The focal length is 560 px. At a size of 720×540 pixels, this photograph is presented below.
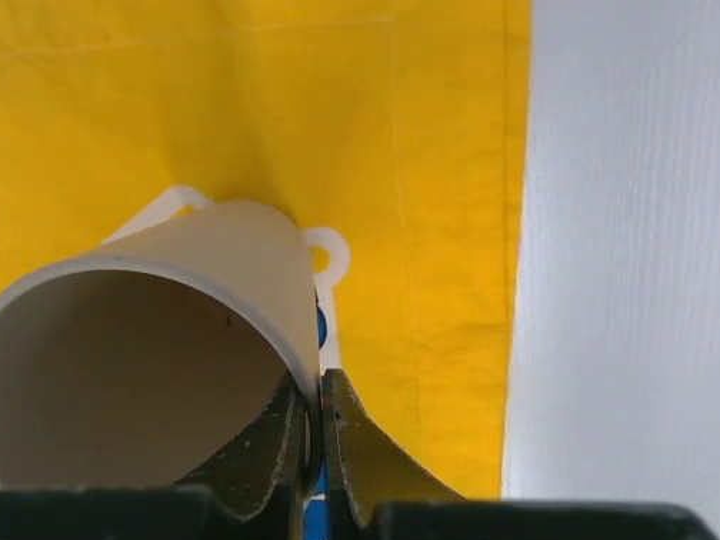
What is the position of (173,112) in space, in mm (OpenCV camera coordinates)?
(-80, -68, 240)

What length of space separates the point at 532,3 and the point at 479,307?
0.136 meters

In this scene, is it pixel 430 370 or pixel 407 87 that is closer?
pixel 407 87

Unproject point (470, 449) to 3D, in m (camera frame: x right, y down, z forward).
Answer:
(0.063, 0.103, 0.318)

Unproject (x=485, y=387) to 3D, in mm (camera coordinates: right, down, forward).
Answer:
(67, 63, 301)

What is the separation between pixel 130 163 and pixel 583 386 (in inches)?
10.08

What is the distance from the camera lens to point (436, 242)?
0.268m

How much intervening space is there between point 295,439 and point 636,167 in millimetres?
227

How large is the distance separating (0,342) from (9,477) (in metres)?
0.034

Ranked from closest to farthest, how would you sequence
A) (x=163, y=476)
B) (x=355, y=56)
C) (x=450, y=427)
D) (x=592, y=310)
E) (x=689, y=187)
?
(x=163, y=476)
(x=355, y=56)
(x=689, y=187)
(x=592, y=310)
(x=450, y=427)

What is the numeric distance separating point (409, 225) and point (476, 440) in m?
0.135

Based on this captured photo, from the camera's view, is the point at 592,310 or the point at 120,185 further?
the point at 592,310

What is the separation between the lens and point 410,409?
0.999 feet

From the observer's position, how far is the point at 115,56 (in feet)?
0.755

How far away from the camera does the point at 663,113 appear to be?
0.828ft

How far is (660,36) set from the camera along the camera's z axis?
240 mm

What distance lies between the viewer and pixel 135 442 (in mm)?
169

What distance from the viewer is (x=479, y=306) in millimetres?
282

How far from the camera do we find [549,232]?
0.270m

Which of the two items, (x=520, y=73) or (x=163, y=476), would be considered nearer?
(x=163, y=476)

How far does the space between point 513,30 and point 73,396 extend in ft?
0.698

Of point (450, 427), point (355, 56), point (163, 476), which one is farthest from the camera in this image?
point (450, 427)

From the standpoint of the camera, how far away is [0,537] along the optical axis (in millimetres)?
30
